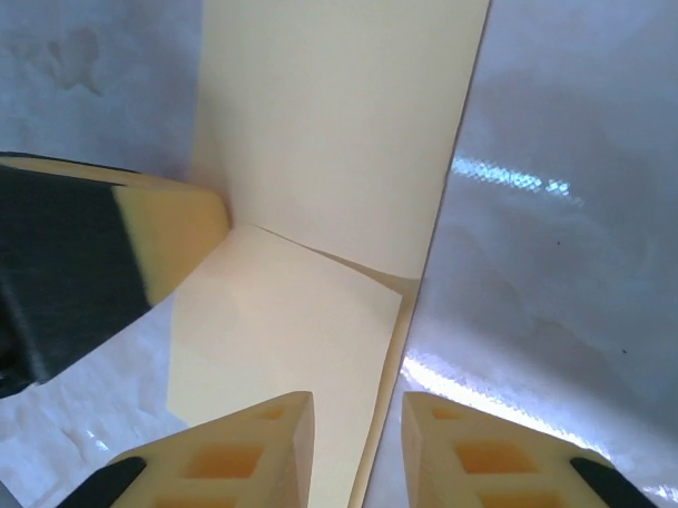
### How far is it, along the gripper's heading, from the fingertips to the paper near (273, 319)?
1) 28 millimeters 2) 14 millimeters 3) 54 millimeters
3)

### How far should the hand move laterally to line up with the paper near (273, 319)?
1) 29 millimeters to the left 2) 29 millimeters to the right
1)

